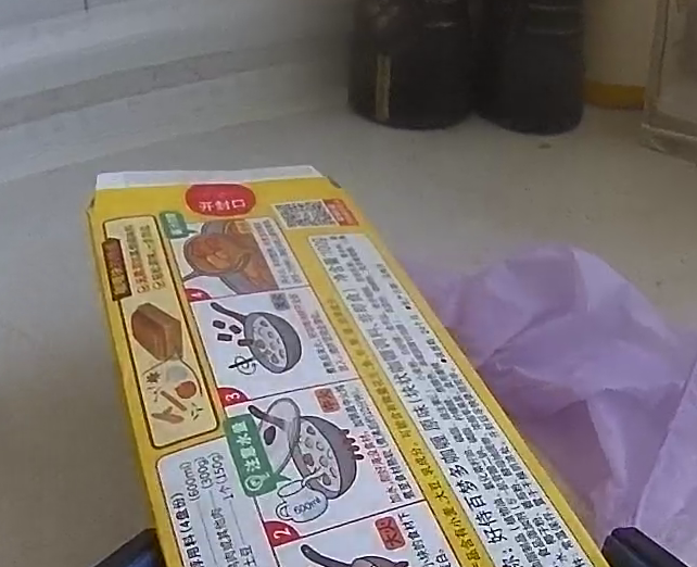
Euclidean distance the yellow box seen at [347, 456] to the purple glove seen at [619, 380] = 4.4 in
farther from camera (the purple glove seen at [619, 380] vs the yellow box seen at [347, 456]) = the purple glove
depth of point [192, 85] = 14.9 in
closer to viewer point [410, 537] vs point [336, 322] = point [410, 537]
